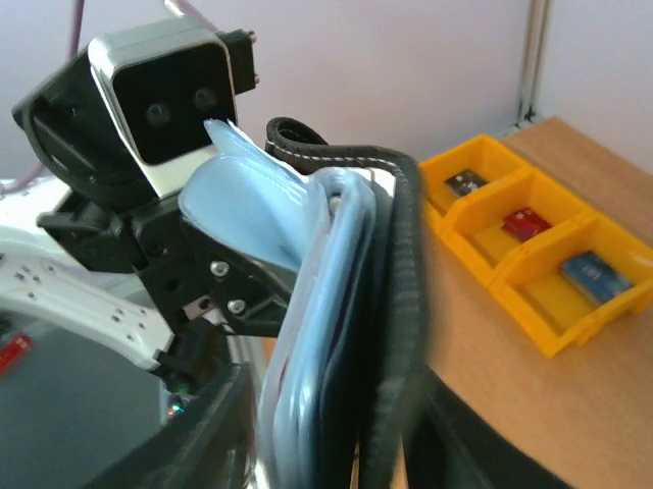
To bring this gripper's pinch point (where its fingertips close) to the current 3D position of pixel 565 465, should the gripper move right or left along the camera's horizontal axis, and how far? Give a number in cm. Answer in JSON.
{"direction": "right", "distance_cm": 26.8}

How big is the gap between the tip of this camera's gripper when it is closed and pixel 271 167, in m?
0.058

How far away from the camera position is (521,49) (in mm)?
764

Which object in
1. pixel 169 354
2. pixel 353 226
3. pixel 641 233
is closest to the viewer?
pixel 353 226

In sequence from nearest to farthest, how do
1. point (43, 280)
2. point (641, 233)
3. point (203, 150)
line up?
point (203, 150) < point (43, 280) < point (641, 233)

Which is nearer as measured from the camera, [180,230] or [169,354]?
[180,230]

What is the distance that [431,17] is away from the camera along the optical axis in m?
0.663

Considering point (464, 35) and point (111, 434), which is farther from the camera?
point (464, 35)

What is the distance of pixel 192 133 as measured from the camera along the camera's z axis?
155 mm

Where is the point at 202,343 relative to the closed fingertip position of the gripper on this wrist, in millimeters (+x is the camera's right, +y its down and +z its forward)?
(-154, 96, 413)

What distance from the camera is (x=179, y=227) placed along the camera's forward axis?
0.549ft

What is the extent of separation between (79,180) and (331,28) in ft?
1.770

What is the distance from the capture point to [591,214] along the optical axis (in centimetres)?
55.0

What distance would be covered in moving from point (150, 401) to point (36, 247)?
0.394 metres

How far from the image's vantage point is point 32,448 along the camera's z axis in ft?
2.025

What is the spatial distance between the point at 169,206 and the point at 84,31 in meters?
0.503

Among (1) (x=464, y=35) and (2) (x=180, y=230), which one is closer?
(2) (x=180, y=230)

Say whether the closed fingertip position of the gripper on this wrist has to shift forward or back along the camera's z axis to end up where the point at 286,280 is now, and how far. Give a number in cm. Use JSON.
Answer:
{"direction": "forward", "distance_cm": 3.5}

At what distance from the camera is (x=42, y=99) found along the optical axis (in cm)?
17.9

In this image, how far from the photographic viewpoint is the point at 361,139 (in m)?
0.780

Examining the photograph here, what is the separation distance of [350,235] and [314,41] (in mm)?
624

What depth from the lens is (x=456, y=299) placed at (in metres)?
0.605

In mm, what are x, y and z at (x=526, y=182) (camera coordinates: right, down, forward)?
(323, -93, 635)

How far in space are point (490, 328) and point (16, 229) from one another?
21.71 inches

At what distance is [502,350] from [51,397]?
722 mm

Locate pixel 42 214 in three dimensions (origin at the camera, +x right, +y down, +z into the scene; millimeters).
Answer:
(-209, -20, 295)

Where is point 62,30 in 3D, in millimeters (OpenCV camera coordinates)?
(-340, -276, 517)
